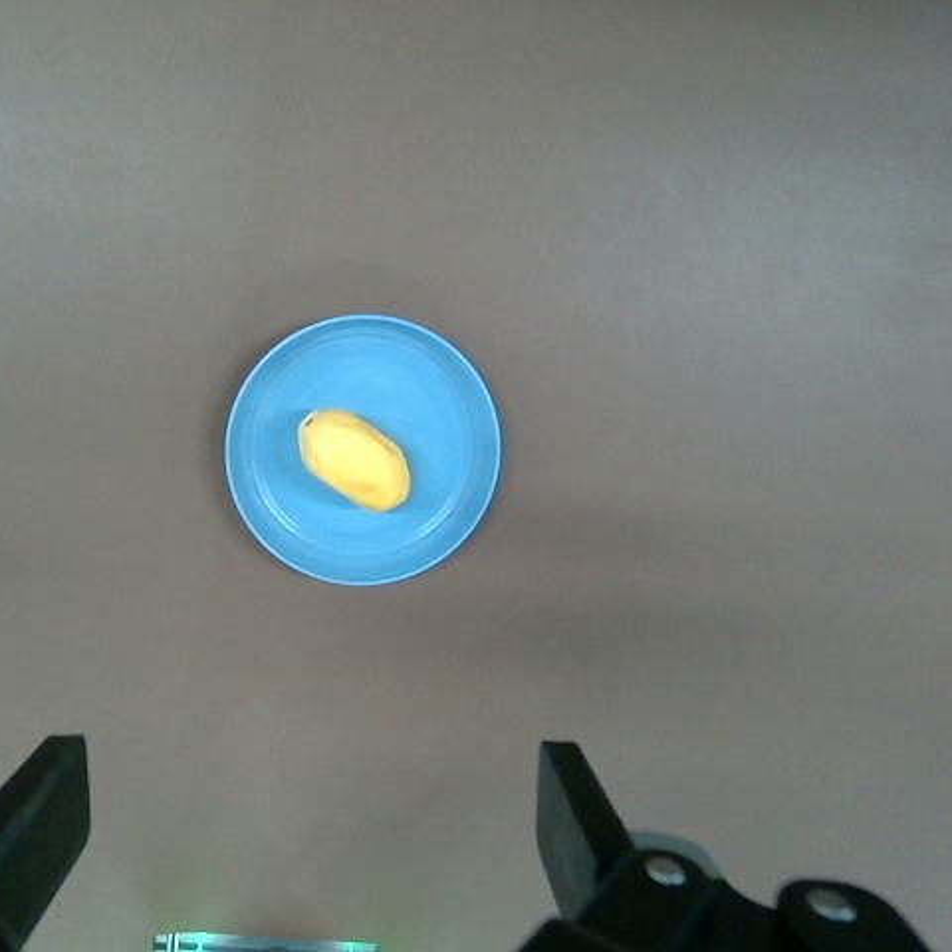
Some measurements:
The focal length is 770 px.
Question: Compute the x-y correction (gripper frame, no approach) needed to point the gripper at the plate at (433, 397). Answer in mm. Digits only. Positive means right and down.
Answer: +61, -72

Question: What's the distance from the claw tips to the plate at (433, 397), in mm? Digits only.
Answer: 419

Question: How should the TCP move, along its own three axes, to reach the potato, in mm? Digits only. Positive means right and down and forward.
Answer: +5, -33, +358

